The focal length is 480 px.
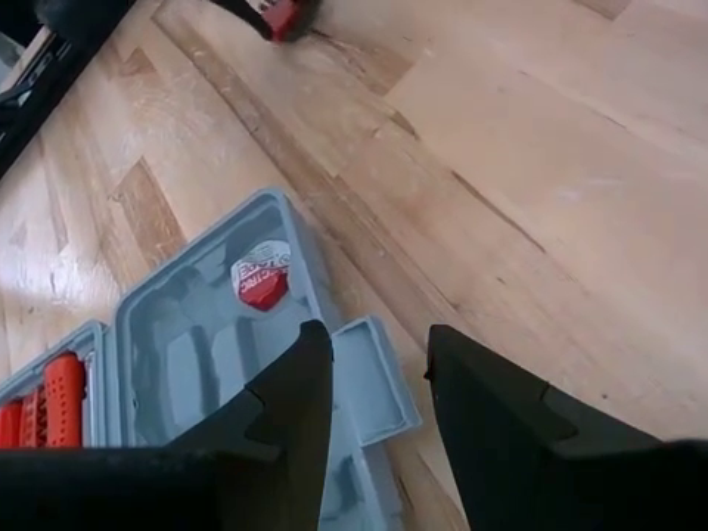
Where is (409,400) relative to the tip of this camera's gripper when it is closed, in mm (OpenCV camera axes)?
(11, 26, 49)

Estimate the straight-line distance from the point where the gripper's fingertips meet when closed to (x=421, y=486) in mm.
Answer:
81

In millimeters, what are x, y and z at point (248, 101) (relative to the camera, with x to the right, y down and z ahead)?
(-65, -101, 293)

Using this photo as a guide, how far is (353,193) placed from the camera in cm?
22.5

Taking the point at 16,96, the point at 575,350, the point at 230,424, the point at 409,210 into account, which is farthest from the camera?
the point at 16,96

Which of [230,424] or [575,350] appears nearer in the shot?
[230,424]

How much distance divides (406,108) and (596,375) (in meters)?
0.14

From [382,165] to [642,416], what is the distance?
0.14m

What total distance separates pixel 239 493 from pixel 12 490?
1.7 centimetres

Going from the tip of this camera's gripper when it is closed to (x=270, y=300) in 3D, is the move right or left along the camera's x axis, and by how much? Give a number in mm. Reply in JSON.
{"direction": "left", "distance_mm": 45}

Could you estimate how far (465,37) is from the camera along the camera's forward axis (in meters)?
0.22

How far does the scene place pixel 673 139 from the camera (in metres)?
0.16

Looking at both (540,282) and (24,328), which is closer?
(540,282)

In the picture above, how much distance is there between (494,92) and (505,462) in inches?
6.72

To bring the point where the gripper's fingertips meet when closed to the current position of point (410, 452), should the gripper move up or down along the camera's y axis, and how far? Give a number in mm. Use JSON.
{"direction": "down", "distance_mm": 48}

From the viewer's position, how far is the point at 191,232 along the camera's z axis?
0.918ft

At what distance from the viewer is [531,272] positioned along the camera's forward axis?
0.17m

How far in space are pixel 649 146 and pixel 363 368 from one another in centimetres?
12.3

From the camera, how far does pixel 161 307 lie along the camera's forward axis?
0.25 metres

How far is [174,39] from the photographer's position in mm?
374

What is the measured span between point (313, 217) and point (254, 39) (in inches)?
6.15

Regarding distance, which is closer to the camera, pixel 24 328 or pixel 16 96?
pixel 24 328

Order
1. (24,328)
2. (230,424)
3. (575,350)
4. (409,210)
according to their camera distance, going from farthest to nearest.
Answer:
(24,328) > (409,210) > (575,350) > (230,424)

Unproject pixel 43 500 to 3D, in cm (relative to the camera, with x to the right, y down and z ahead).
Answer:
(-2.3, 1.8, 3.5)

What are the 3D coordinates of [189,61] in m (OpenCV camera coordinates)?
(-0.121, -0.151, 0.349)

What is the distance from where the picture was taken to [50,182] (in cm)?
40.8

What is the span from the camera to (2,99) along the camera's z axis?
438 mm
